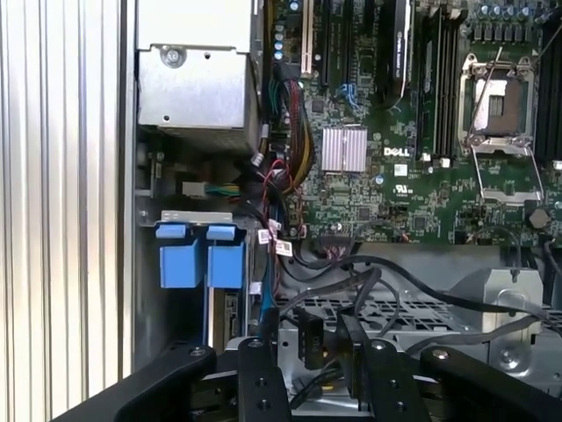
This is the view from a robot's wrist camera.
The range from the camera to the point at 282,284 is 14.5 inches.
Taking depth into account, the point at 33,161 and the cage seen at 414,312 are 16.1 inches apart.
From the look of it, the cage seen at 414,312 is 12.9 inches from the camera.
